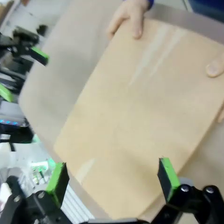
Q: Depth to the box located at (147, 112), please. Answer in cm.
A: 27.1
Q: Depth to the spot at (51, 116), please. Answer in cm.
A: 57.4
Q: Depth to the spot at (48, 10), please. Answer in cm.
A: 268.3
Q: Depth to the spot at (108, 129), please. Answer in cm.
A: 30.7
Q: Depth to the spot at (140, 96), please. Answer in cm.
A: 28.4
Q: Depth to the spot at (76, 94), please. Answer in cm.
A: 51.8
